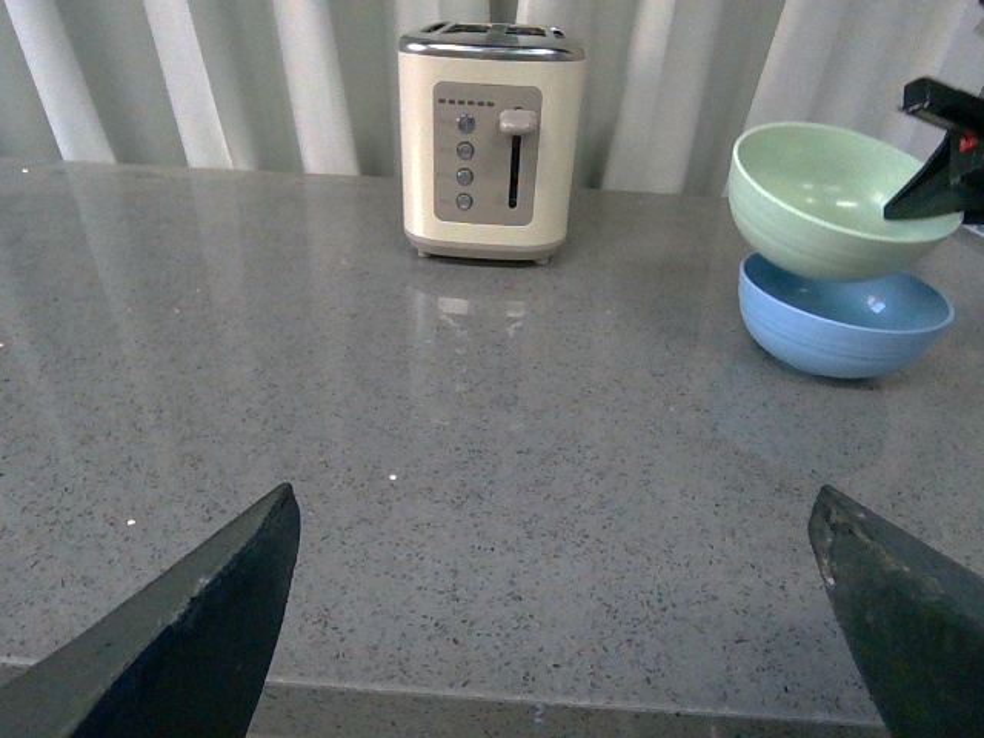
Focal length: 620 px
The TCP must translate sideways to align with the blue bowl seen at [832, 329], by 7.6 inches right.
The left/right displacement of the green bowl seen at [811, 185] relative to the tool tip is 8.8 inches right.
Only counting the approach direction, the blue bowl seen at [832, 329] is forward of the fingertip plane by 9.8 inches.
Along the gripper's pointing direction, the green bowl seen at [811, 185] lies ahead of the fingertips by 14.7 inches.
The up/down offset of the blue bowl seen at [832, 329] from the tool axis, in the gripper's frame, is 3.4 inches down.
